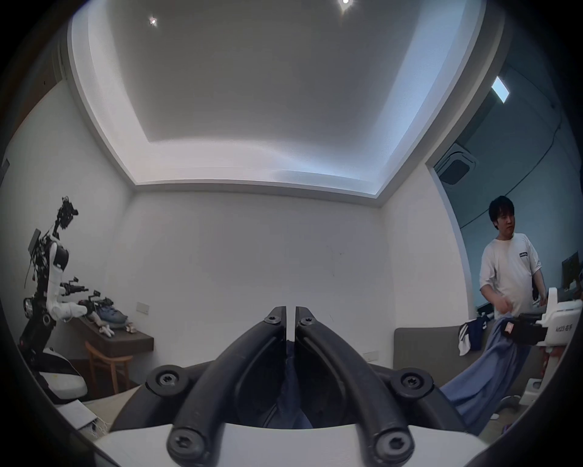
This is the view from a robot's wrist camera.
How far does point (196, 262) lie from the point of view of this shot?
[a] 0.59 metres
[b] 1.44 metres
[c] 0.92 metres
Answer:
[b]
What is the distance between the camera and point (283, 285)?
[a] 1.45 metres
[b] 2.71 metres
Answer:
[a]
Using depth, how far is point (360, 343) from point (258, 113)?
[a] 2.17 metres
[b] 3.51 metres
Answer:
[a]
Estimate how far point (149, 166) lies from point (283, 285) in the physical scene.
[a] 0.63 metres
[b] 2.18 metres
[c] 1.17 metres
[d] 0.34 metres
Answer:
[b]
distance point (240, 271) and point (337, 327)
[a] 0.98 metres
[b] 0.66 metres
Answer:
[a]
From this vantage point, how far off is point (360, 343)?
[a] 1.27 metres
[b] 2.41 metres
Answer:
[a]
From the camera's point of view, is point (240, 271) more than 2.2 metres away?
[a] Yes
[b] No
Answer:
[b]
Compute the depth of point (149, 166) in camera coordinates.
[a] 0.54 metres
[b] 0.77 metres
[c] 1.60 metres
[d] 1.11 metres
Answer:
[c]
